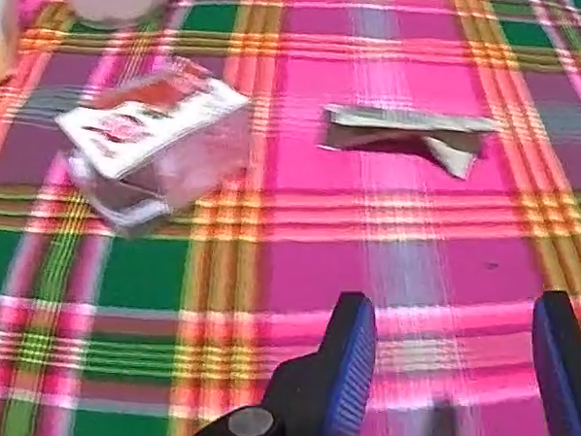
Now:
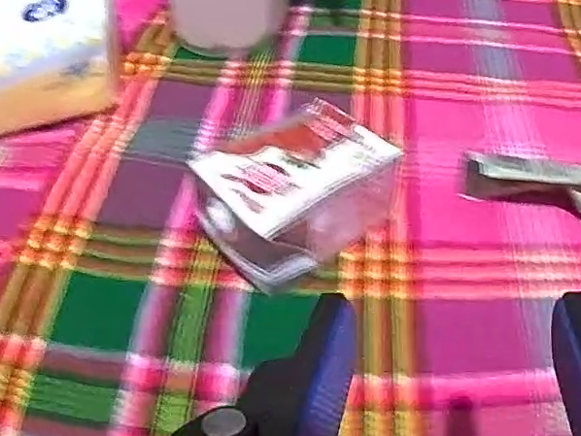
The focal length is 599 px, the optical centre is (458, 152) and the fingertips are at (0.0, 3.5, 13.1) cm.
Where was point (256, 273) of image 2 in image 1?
[113, 217]
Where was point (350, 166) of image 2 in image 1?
[199, 115]
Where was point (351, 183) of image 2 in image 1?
[197, 130]
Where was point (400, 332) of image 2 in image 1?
[246, 273]
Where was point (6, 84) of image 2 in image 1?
out of view
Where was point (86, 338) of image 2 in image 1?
out of view
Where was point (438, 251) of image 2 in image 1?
[291, 197]
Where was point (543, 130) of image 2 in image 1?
[412, 84]
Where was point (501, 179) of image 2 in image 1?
[354, 126]
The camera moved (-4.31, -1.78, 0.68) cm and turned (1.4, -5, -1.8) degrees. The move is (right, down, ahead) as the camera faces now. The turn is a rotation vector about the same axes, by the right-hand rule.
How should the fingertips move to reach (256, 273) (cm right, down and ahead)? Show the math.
Match in image 1: (113, 217)
Lens distortion: too large to triangulate
Depth ≈ 21.0 cm
Right of the camera ≈ -7.5 cm
Down from the camera ≈ 4.5 cm
Offset = (right, down, depth) - fingertips = (-7.5, 4.5, 21.0) - (0.0, 3.5, 13.1) = (-7.5, 1.0, 7.9) cm
Between the fingers? no
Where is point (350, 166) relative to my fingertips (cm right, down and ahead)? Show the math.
Match in image 1: (199, 115)
Lens distortion: too large to triangulate
Depth ≈ 23.2 cm
Right of the camera = (x - centre x) × depth / focal length = (350 - 458) × 23.2 / 599 = -4.2 cm
Down from the camera = (y - centre y) × depth / focal length = (166 - 152) × 23.2 / 599 = 0.5 cm
Offset = (right, down, depth) - fingertips = (-4.2, 0.5, 23.2) - (0.0, 3.5, 13.1) = (-4.2, -3.0, 10.1) cm
Between the fingers? no
